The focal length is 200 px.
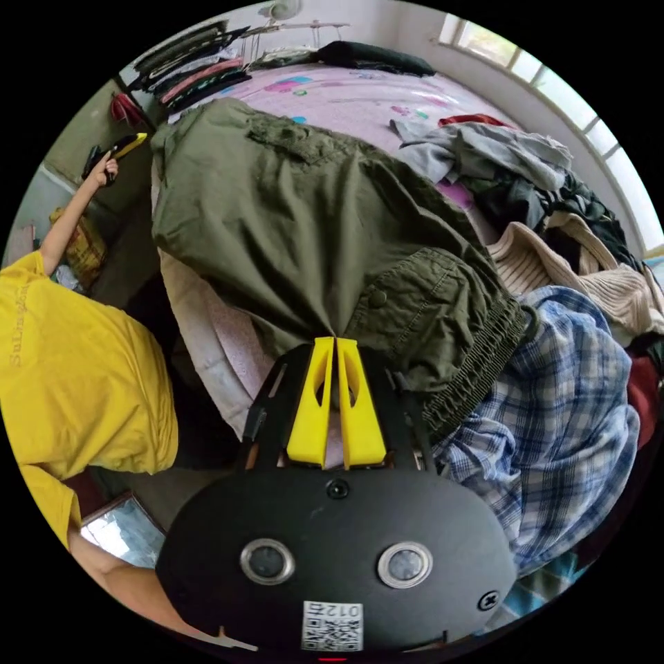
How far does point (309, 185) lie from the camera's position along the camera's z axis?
0.204m

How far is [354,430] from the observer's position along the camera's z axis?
0.066 m

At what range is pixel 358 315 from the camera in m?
0.199

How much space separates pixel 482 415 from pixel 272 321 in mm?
235

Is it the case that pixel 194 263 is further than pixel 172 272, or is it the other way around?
pixel 172 272

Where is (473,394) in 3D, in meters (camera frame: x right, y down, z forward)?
(0.135, 0.054, 0.149)

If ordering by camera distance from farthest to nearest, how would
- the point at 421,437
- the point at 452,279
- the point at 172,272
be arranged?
the point at 172,272
the point at 452,279
the point at 421,437

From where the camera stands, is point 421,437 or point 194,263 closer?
point 421,437

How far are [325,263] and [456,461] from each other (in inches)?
8.89

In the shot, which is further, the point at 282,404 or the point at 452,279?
the point at 452,279

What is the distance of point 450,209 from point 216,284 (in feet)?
0.992

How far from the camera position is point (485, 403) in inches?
6.02

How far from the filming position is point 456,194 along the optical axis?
254mm

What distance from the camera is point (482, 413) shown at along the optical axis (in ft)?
0.489

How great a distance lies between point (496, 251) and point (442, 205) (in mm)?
106

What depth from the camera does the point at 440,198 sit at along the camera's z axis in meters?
0.191

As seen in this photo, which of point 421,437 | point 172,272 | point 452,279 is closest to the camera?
point 421,437

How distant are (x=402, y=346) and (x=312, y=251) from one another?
13.3 centimetres

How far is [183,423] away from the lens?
33.5cm

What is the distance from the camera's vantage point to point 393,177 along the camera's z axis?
0.649ft

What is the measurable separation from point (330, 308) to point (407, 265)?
3.84 inches

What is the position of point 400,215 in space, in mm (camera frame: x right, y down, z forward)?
(87, -149, 204)

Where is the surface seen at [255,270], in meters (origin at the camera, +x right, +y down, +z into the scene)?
(-0.078, -0.070, 0.189)
